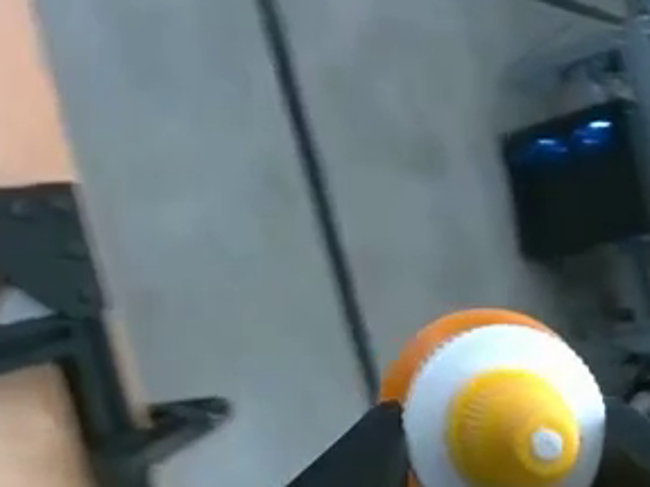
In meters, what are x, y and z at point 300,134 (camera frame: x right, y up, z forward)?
(-0.056, 0.270, 1.896)

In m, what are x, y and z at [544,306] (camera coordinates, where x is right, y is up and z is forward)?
(0.873, -0.251, 2.828)

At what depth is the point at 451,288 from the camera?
7.593 feet

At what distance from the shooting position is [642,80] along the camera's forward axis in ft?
8.670

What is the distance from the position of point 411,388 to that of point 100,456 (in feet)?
0.927

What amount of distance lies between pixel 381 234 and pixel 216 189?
23.40 inches

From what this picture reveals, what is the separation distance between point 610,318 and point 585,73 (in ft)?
3.369

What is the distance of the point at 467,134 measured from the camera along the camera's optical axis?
8.595ft

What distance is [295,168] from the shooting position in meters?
1.852

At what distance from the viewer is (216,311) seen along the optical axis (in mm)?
1554

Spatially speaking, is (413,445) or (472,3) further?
(472,3)

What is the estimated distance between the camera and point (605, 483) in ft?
0.264

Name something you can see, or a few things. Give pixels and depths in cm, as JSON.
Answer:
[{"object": "small orange food coloring bottle", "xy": [494, 422], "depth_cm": 8.8}, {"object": "white cap", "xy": [445, 483], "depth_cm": 9.2}]

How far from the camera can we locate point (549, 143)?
2.729 metres

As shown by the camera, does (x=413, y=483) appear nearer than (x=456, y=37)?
Yes

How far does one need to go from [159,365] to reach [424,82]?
1.442 m

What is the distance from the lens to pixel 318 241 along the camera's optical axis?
1853mm

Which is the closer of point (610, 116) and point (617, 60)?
point (610, 116)
